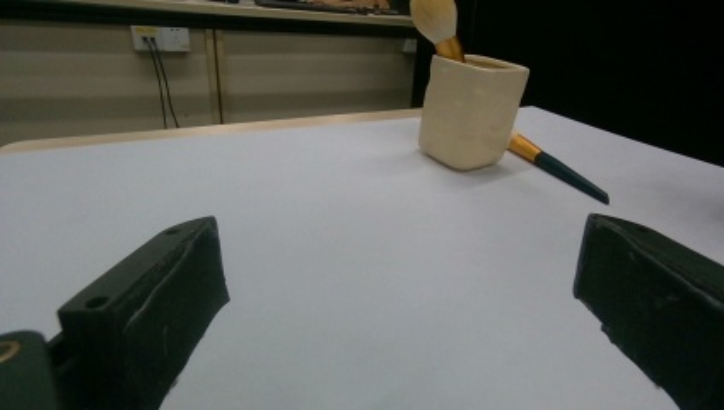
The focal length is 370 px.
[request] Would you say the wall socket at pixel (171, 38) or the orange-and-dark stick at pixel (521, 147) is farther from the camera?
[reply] The wall socket is the farther one.
